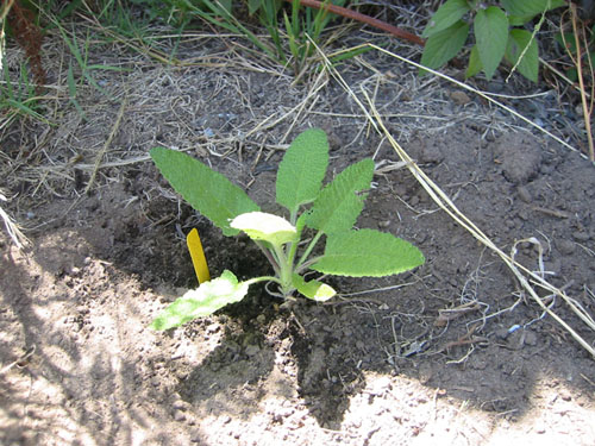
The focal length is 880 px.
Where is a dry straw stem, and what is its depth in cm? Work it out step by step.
Position in the image: (106, 146)
Edges: (86, 193), (126, 100)
Span in the image = √((126 − 86)² + (193 − 100)²) = 101 px
True span ≈ 11.8 cm
Depth = focal length × true span ÷ span in the image = 880 × 11.8 ÷ 101 = 102.8 cm
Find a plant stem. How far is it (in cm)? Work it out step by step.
Position in the image: (308, 249)
Edges: (296, 268), (321, 231)
Span in the image = √((321 − 296)² + (268 − 231)²) = 45 px
True span ≈ 4.8 cm
Depth = focal length × true span ÷ span in the image = 880 × 4.8 ÷ 45 = 93.9 cm
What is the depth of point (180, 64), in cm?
112.3
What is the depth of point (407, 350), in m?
0.909
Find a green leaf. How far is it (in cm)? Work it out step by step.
Position in the image: (367, 255)
Edges: (312, 265), (423, 255)
Span in the image = √((423 − 312)² + (265 − 255)²) = 111 px
True span ≈ 11.3 cm
Depth = focal length × true span ÷ span in the image = 880 × 11.3 ÷ 111 = 89.6 cm
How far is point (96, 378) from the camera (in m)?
0.868
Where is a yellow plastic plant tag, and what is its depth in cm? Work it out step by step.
Position in the image: (198, 256)
Edges: (190, 231), (204, 282)
Span in the image = √((204 − 190)² + (282 − 231)²) = 53 px
True span ≈ 5.5 cm
Depth = focal length × true span ÷ span in the image = 880 × 5.5 ÷ 53 = 91.3 cm
